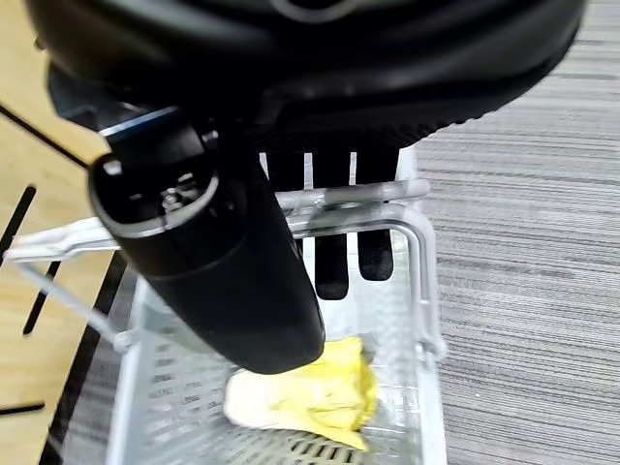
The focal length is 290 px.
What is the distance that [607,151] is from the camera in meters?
0.586

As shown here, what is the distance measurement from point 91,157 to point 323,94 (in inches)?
26.80

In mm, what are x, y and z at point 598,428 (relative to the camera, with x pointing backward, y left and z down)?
(-454, -459, 297)

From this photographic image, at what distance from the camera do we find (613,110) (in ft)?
1.998

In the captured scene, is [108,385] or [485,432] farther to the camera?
[108,385]

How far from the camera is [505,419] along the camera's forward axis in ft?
1.583

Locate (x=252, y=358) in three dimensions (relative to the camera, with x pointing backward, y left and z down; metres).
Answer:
(-0.085, 0.017, 0.034)

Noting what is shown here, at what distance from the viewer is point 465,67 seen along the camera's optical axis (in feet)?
0.148

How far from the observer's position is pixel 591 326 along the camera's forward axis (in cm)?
50.0

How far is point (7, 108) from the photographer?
1.412 feet

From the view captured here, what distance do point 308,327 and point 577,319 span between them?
25.20 inches

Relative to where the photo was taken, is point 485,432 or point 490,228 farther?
point 490,228

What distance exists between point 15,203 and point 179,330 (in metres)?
0.386

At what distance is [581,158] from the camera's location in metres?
0.592

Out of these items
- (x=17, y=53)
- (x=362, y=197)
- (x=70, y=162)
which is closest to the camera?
(x=362, y=197)

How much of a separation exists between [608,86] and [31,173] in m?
1.142

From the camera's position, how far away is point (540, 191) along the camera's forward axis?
0.589m

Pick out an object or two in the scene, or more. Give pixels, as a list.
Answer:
- yellow vegetable (315,397)
